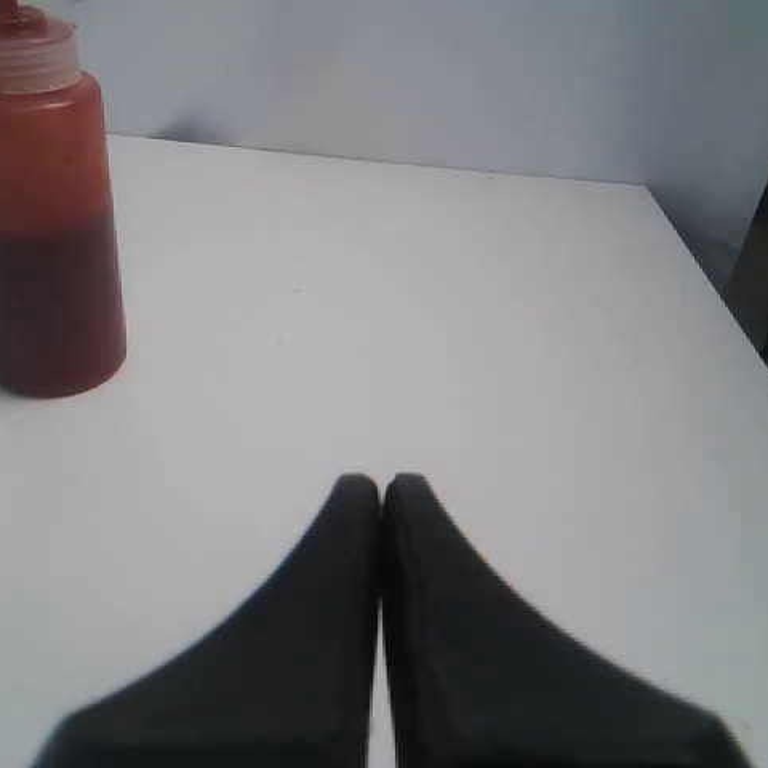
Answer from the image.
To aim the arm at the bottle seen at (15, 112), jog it 149 mm to the left and 51 mm up.
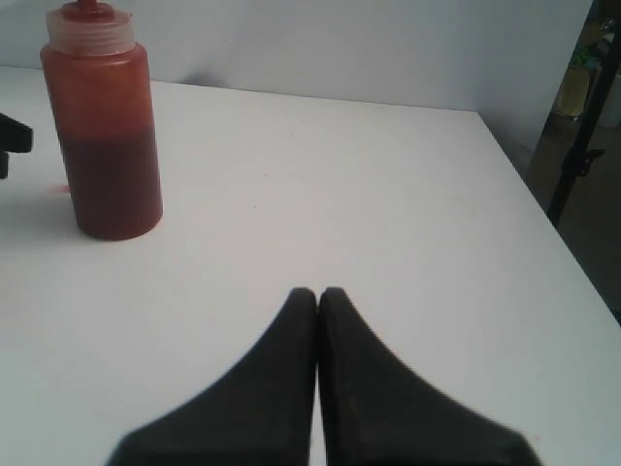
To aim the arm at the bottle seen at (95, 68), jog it 149 mm to the left and 51 mm up.
